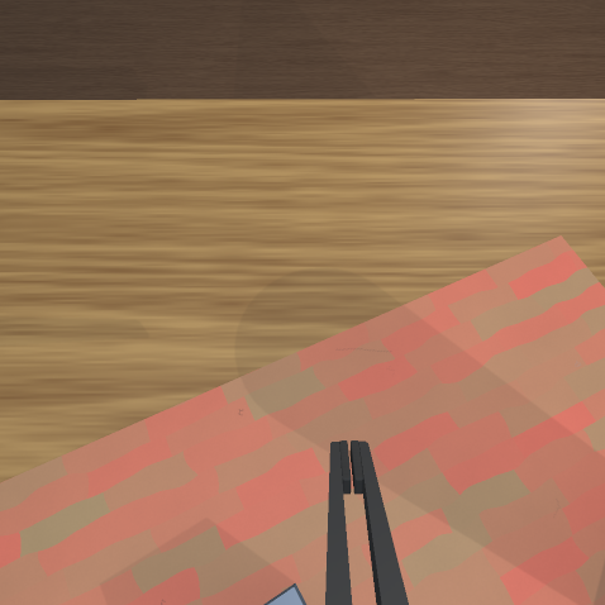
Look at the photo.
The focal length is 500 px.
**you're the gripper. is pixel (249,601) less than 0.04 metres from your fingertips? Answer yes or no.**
No

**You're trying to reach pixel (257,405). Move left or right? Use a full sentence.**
To line up with pixel (257,405), the gripper must shift left.

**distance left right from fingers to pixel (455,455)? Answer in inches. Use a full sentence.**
The horizontal offset in the image from the tool tip to pixel (455,455) is 1.9 inches right.

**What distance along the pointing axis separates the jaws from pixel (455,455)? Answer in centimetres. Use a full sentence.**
Depth-wise, along the approach, pixel (455,455) lies in front of the fingers by 4.6 centimetres.

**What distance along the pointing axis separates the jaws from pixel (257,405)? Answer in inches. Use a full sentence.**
For the fingertips to be even with pixel (257,405), the arm must advance 2.4 inches.

